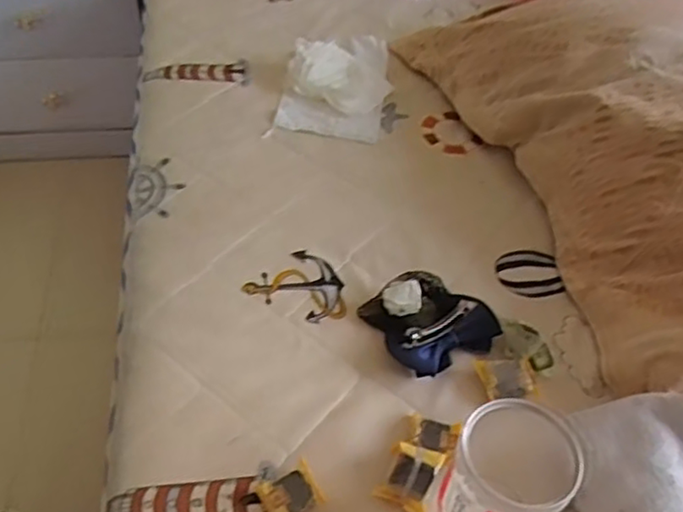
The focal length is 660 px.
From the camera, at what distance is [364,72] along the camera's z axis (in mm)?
927

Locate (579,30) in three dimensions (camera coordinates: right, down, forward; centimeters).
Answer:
(28.5, -27.1, 80.5)

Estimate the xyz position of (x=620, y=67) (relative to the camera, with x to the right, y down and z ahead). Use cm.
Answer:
(31.3, -21.2, 75.4)

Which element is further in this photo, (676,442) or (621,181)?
(621,181)

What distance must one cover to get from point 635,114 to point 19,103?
3.596 ft

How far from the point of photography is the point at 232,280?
700 mm

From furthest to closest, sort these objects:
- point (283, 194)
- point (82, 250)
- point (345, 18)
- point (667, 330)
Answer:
1. point (82, 250)
2. point (345, 18)
3. point (283, 194)
4. point (667, 330)

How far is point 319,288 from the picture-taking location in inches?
27.68

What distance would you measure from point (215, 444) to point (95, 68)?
2.920ft

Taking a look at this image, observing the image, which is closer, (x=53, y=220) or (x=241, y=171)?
(x=241, y=171)

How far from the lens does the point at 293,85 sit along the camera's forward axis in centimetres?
90.2

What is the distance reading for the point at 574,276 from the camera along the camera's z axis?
713 mm

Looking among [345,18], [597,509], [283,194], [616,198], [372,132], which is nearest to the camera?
[597,509]

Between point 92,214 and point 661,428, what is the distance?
1094mm

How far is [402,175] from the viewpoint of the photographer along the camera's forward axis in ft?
2.728

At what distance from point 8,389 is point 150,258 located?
541 mm

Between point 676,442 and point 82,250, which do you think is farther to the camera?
point 82,250

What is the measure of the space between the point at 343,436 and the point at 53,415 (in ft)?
2.186

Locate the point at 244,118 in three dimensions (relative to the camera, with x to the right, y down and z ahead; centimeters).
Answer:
(-12.9, -18.3, 87.2)

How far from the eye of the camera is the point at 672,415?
21.54 inches

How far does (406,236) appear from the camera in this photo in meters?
0.768

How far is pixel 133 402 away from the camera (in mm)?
604

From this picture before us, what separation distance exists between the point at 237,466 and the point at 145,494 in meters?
0.079
